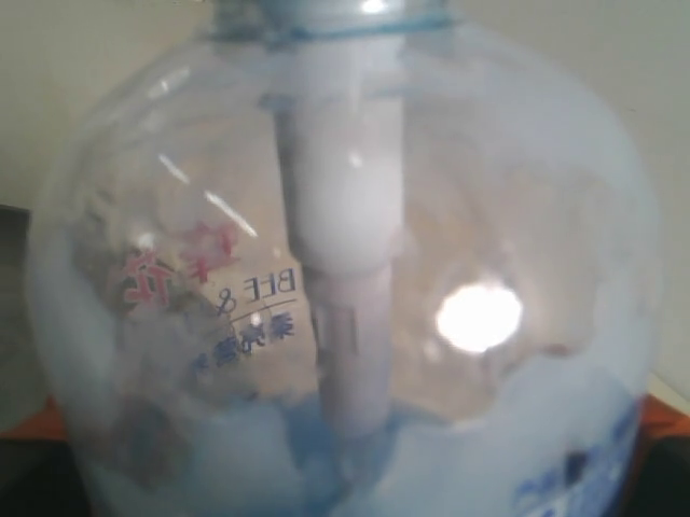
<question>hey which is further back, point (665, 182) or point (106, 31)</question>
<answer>point (106, 31)</answer>
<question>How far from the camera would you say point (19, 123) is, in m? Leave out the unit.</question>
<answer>0.334</answer>
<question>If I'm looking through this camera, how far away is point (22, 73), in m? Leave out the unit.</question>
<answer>0.379</answer>
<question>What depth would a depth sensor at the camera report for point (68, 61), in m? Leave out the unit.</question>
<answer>0.417</answer>
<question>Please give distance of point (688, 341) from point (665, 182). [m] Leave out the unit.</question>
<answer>0.101</answer>
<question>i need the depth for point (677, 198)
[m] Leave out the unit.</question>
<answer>0.326</answer>
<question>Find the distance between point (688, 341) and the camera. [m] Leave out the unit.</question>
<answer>0.334</answer>
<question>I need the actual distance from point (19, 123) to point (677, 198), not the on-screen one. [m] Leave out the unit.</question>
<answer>0.407</answer>
